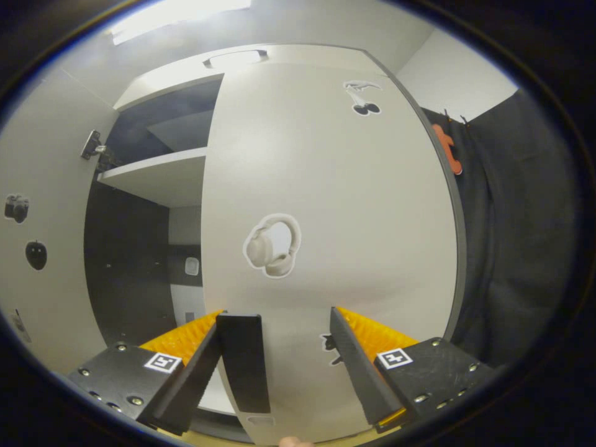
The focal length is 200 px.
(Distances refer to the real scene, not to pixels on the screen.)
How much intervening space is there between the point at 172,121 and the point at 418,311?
52.5 centimetres

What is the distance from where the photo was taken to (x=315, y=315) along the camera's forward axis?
0.150m

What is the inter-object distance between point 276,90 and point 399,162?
0.551 feet

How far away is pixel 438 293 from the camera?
0.521 feet

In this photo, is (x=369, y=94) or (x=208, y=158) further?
(x=369, y=94)

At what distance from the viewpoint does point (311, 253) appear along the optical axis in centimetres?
15.8

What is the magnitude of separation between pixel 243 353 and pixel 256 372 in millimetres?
27

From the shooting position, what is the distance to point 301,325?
148mm

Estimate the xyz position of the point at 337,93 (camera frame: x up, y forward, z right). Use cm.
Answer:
(18.0, 19.2, 5.3)

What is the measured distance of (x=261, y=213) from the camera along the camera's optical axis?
161mm

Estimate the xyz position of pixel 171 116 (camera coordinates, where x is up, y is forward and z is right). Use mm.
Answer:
(245, 281, -241)

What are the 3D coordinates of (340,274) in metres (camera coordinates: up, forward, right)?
(-0.047, 0.157, 0.036)

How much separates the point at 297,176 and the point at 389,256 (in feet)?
0.372

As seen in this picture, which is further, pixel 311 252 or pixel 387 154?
pixel 387 154

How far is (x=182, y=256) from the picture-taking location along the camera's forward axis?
0.421m

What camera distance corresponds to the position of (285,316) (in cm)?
14.8

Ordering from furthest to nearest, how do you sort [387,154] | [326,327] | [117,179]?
[117,179], [387,154], [326,327]

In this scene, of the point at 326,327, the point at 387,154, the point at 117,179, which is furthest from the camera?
the point at 117,179

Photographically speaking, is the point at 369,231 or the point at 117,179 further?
the point at 117,179

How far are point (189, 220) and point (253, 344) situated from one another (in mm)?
407

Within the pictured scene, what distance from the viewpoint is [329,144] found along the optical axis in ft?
0.578

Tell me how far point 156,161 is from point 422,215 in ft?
1.104

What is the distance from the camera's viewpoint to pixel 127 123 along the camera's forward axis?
235 millimetres
